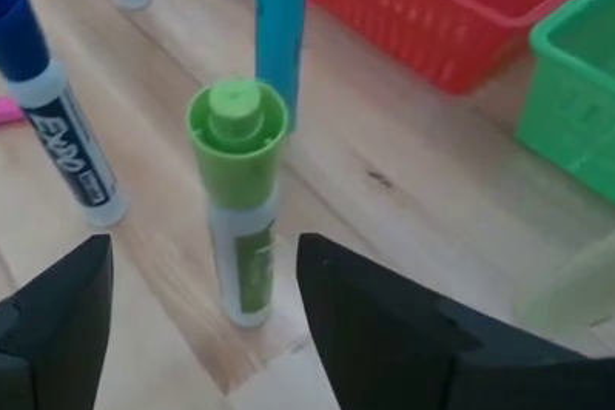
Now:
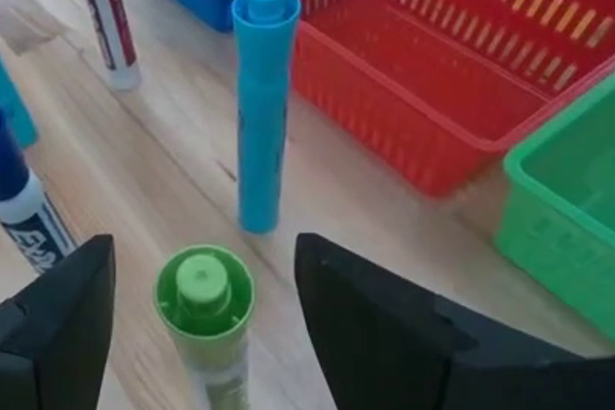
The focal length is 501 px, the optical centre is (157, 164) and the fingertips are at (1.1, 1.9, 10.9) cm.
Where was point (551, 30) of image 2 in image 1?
out of view
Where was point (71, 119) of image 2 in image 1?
[82, 40]
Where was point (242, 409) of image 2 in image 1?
[268, 281]
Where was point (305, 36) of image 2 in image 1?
out of view
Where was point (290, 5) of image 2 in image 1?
out of view
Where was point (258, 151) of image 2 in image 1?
[277, 39]
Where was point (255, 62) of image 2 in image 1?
out of view
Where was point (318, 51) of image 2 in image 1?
out of view
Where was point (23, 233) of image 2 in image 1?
[46, 119]
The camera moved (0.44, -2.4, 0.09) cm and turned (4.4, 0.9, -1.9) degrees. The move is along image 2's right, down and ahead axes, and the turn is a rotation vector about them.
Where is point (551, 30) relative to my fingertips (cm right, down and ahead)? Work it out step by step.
In image 1: out of view, so can't triangulate
Depth ≈ 22.8 cm
Right of the camera ≈ 18.2 cm
Down from the camera ≈ -6.2 cm
Offset = (right, down, depth) - fingertips = (18.2, -6.2, 22.8) - (1.1, 1.9, 10.9) = (17.1, -8.1, 11.9) cm
Between the fingers? no
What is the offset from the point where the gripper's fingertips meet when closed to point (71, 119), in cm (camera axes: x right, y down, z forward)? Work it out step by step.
In image 1: (82, 40)
Lens distortion: small
With the camera's turn undone = (82, 40) rotated by (-4.4, -0.9, 1.9) degrees = (79, 77)
Parallax in y = 77 - 119 = -42 px
Pixels from centre = 77 - 164 = -87 px
Depth = (focal length * move down - pixels from centre * move ahead) / parallax = (501 * (-2.4) - (-87) * 0.09) / (-42) = (-1202.4 - (-7.83)) / (-42) = -1194.57 / (-42) = 28.4 cm
Right of the camera = (x - centre x) * depth / focal length = (71 - 157) * 28.4 / 501 = -4.9 cm
Down from the camera = (y - centre y) * depth / focal length = (119 - 164) * 28.4 / 501 = -2.6 cm
Offset = (right, down, depth) - fingertips = (-4.9, -2.6, 28.4) - (1.1, 1.9, 10.9) = (-6.0, -4.5, 17.5) cm
Between the fingers? no
